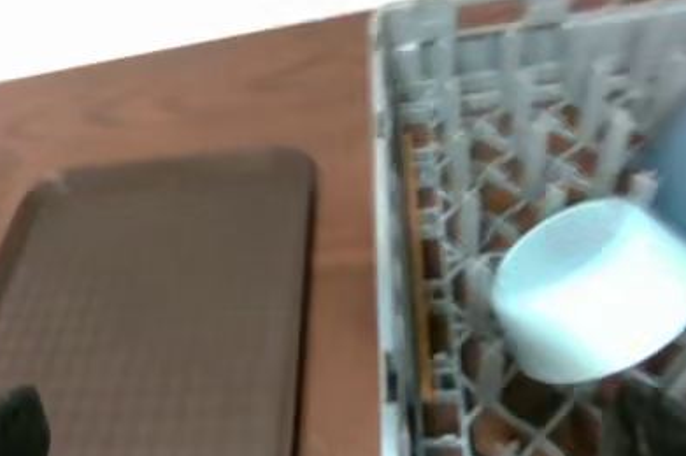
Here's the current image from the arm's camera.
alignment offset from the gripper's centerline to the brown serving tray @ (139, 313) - left 5.9 in; down 7.6 in
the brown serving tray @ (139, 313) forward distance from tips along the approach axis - 12.9 in
